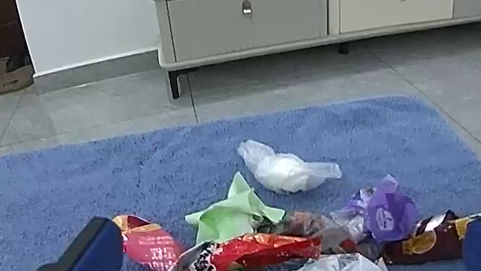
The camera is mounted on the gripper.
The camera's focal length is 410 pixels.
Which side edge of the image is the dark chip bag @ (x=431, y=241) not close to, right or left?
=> Left
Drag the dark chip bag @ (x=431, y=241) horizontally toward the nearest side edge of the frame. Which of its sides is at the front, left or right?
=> Right
